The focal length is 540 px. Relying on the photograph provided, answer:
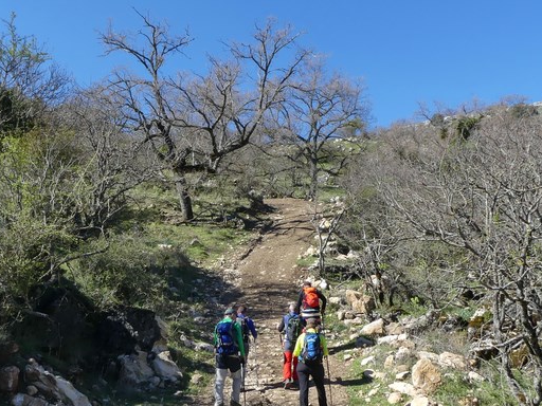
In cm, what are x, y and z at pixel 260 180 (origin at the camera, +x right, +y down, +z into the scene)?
(-65, -141, 3328)

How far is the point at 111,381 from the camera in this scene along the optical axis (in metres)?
9.58

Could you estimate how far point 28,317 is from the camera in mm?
8975

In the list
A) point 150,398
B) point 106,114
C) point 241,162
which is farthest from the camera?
point 241,162

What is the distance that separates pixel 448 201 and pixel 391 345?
18.6 ft

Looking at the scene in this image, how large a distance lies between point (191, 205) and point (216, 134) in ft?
14.8

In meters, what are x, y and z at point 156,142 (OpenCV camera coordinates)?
(-5.44, -2.88, 25.28)

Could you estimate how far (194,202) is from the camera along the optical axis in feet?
88.9

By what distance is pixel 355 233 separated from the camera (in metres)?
18.4

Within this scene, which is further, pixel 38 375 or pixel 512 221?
pixel 38 375

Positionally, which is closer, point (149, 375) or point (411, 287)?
point (149, 375)

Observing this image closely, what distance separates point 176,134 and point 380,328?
17627mm

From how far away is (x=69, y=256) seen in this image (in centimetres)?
943

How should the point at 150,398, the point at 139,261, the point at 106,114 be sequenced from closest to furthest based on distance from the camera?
the point at 150,398, the point at 139,261, the point at 106,114

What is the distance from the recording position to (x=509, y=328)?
919 centimetres

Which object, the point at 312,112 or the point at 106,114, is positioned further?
the point at 312,112

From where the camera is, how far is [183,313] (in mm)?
14035

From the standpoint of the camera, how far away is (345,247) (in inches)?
774

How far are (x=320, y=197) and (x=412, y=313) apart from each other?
19552 mm

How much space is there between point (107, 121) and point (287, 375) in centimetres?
1120

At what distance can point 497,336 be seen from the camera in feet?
20.0

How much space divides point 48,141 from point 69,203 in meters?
4.59

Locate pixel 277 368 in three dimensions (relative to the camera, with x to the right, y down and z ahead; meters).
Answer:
(0.12, 3.44, 11.52)
